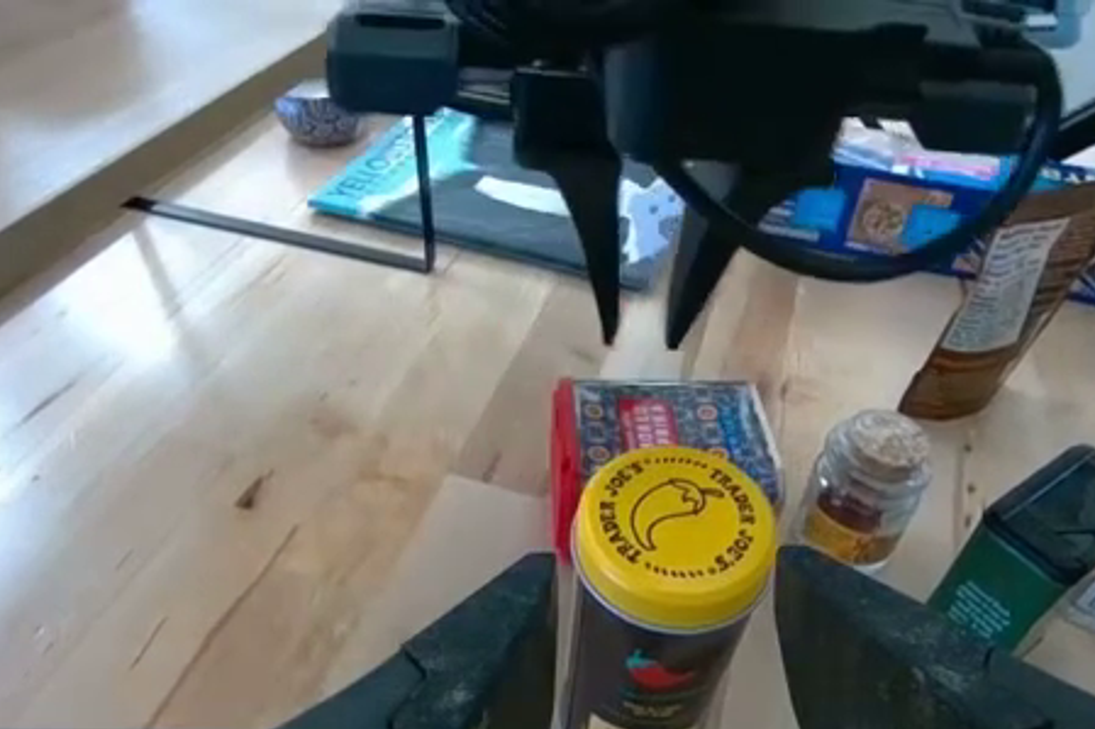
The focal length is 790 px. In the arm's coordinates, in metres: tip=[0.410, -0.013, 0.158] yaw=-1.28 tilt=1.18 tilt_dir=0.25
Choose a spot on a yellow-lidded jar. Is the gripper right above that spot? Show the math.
Yellow-lidded jar: pixel (659, 608)
Where the gripper would land: below the image
Error right in the image: about 0.011 m
Error up in the image: about 0.039 m
Image right, in the arm's axes = (cos(yaw), sin(yaw)) = (cos(-1.28), sin(-1.28)) = (0.287, -0.958)
Image up, in the arm's axes = (-sin(yaw), cos(yaw)) = (0.958, 0.287)
Move = error right * image right + error up * image up = 0.011 * (0.287, -0.958) + 0.039 * (0.958, 0.287) = (0.041, 0.001) m
New position = tip + move = (0.410, -0.013) + (0.041, 0.001) = (0.451, -0.012) m
Distance to move = sqrt(0.041^2 + 0.001^2) = 0.041 m
Lined up (within 0.02 m)? 0.041 >= 0.02, so no
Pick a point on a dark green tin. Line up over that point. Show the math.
Dark green tin: pixel (1032, 561)
Where the gripper would land: below the image
Error right in the image: about 0.128 m
Error up in the image: about 0.078 m
Image right, in the arm's axes = (cos(yaw), sin(yaw)) = (cos(-1.28), sin(-1.28)) = (0.287, -0.958)
Image up, in the arm's axes = (-sin(yaw), cos(yaw)) = (0.958, 0.287)
Move = error right * image right + error up * image up = 0.128 * (0.287, -0.958) + 0.078 * (0.958, 0.287) = (0.111, -0.100) m
New position = tip + move = (0.410, -0.013) + (0.111, -0.100) = (0.521, -0.113) m
Distance to move = sqrt(0.111^2 + (-0.100)^2) = 0.149 m
Lined up to begin with (within 0.02 m)? 0.149 >= 0.02, so no
